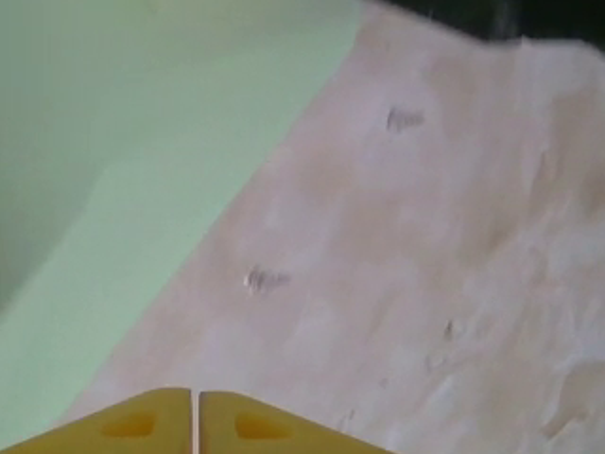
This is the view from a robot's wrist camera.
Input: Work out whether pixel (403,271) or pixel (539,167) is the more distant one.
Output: pixel (539,167)
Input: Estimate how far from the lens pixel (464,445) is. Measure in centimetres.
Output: about 24.4cm
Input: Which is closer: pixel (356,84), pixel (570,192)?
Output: pixel (356,84)
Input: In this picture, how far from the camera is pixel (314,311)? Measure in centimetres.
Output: about 17.8cm
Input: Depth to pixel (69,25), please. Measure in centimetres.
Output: about 11.5cm
